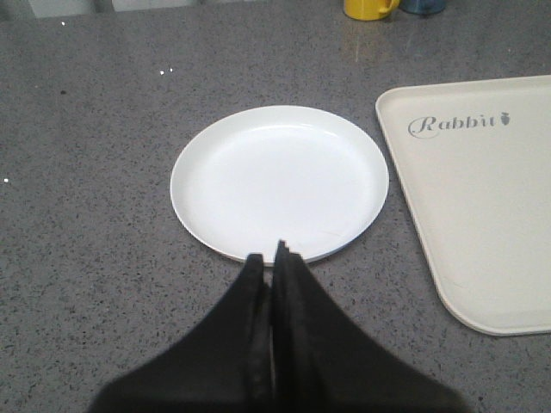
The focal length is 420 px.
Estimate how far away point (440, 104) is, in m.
0.435
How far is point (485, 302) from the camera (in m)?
0.286
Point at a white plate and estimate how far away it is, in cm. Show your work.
Position in the image: (295, 175)
Edges: (170, 194), (387, 175)
Span in pixels = √((387 - 170)² + (194 - 175)²) = 218 px
Real span ≈ 18.1 cm
Depth = focal length · real span / span in pixels = 420 · 18.1 / 218 = 34.9 cm
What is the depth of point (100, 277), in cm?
32.2
